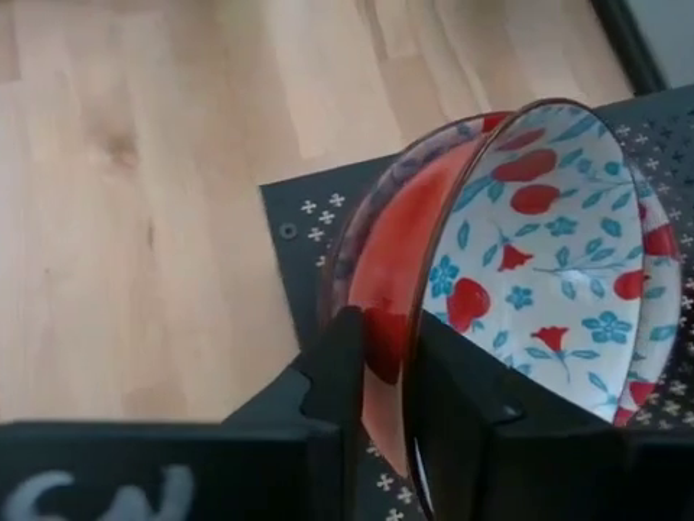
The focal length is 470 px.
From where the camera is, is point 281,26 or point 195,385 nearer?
point 195,385

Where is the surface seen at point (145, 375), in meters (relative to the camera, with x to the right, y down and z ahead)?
(-0.163, 0.093, 0.372)

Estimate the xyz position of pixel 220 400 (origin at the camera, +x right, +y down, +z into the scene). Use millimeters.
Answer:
(-102, 112, 372)

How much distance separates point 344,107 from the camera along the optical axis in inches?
17.60

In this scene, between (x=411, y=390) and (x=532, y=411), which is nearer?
(x=532, y=411)

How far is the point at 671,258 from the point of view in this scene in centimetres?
16.8

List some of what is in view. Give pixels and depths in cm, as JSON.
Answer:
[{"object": "floral bowl", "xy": [551, 248], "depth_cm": 17.0}, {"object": "red bowl", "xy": [383, 275], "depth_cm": 10.6}]

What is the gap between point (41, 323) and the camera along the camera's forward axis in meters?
0.375

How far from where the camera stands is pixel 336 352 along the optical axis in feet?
0.263

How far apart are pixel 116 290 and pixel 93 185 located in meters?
0.099

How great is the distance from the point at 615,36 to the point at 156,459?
1.927ft

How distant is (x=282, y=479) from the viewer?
33 mm

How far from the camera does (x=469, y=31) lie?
0.479 metres

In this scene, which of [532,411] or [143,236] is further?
[143,236]

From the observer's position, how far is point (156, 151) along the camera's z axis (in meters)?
0.421

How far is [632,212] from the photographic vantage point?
6.34 inches

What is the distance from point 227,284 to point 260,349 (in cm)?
6.2

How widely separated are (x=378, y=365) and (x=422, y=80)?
419mm
